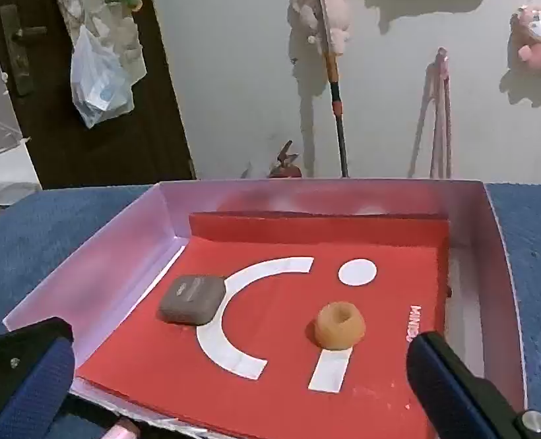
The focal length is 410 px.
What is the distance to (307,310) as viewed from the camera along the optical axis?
0.312 m

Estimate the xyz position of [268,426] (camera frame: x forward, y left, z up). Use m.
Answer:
(0.223, 0.000, -0.126)

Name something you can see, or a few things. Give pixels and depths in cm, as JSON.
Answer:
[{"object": "tray", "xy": [499, 250], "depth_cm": 23.3}]

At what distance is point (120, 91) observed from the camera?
1.110 metres

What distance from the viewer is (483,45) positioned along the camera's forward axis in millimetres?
1173

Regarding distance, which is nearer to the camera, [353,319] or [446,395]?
[446,395]

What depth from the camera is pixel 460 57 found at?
122.5 cm

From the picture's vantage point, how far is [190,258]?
0.399 m

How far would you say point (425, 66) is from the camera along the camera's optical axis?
1.288 metres

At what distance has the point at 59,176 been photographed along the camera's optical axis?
104.2 centimetres

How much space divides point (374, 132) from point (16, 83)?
1227 mm

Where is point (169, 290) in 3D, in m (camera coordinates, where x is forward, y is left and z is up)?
(0.335, 0.086, -0.061)

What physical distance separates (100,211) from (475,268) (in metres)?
0.482

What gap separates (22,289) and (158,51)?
4.456 ft

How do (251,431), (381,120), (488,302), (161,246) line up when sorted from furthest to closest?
(381,120)
(161,246)
(488,302)
(251,431)

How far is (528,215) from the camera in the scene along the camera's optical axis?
0.368 m

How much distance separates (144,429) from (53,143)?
1.013 meters

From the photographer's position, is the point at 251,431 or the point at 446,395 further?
the point at 251,431
